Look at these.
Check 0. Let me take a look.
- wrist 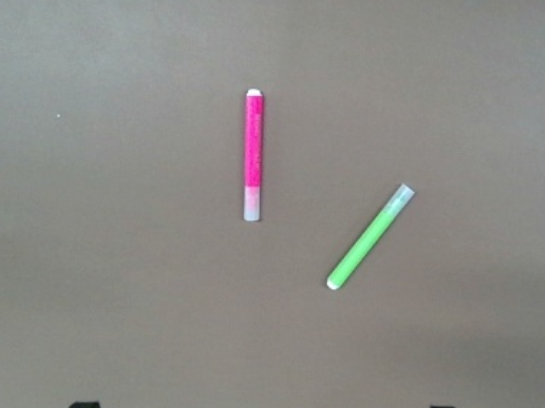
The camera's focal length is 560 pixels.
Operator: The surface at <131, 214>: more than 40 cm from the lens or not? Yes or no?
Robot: Yes.
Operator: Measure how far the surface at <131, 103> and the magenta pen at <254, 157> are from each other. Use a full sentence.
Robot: The direct distance between the surface at <131, 103> and the magenta pen at <254, 157> works out to 13.8 cm.
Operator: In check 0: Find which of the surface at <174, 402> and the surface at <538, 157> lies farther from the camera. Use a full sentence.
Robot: Of the two, the surface at <174, 402> and the surface at <538, 157>, the farther is the surface at <174, 402>.
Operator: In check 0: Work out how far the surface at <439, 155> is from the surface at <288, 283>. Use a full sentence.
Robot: The direct distance between the surface at <439, 155> and the surface at <288, 283> works out to 20.7 cm.
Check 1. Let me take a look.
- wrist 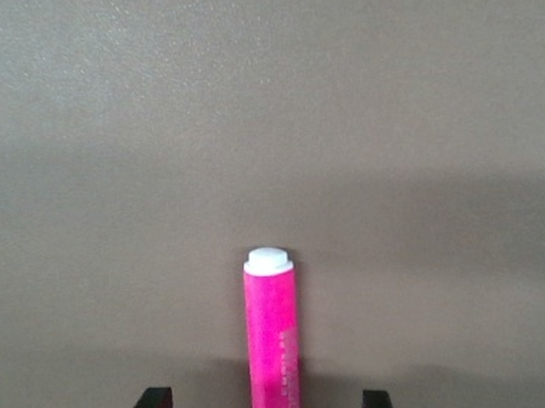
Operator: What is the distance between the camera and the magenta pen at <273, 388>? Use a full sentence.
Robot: The z-distance from the camera to the magenta pen at <273, 388> is 17.4 cm.
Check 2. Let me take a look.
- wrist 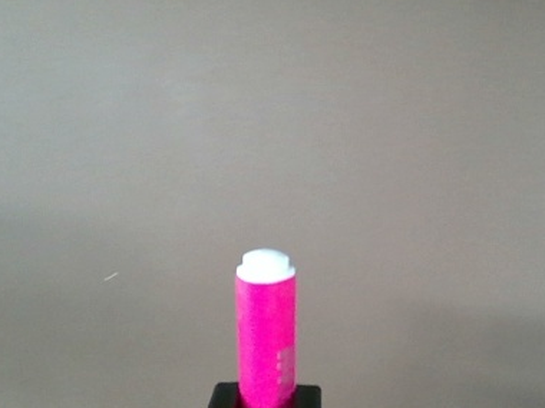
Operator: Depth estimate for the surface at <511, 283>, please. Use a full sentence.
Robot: From the lens, the surface at <511, 283> is about 35.0 cm away.
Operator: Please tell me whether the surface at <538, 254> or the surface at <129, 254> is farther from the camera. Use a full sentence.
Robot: Comparing how far the surface at <538, 254> and the surface at <129, 254> are from the camera, the farther is the surface at <129, 254>.
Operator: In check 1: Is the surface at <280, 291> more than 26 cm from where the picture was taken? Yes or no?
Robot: No.
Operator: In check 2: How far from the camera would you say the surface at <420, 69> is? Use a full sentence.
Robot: In camera coordinates, the surface at <420, 69> has a depth of 36.0 cm.
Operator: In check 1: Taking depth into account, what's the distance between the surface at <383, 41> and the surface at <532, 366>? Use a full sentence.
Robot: The Euclidean distance from the surface at <383, 41> to the surface at <532, 366> measures 11.3 cm.
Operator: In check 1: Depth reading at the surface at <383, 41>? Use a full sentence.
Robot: Relative to the camera, the surface at <383, 41> sits at a depth of 16.3 cm.
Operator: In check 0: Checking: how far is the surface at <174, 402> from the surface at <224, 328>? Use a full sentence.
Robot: Going straight from the surface at <174, 402> to the surface at <224, 328> covers 10.8 cm.
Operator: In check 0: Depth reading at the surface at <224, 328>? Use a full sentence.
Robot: The surface at <224, 328> appears at a camera distance of 60.7 cm.
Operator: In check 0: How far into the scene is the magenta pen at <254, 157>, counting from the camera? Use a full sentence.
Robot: The estimated depth of the magenta pen at <254, 157> from the camera is 57.1 cm.
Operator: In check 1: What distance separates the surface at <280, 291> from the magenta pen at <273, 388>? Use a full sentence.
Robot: Measured in 3D, the distance from the surface at <280, 291> to the magenta pen at <273, 388> is 3.2 cm.
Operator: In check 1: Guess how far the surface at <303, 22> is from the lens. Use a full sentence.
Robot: Seen from the camera, the surface at <303, 22> lies at a depth of 16.6 cm.
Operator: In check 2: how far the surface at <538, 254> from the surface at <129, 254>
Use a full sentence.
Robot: The distance of the surface at <538, 254> from the surface at <129, 254> is about 27.9 cm.
